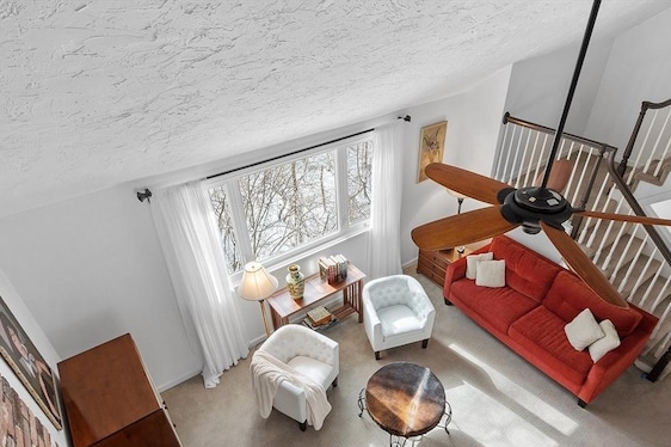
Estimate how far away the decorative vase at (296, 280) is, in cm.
406.6
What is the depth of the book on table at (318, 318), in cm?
440.4
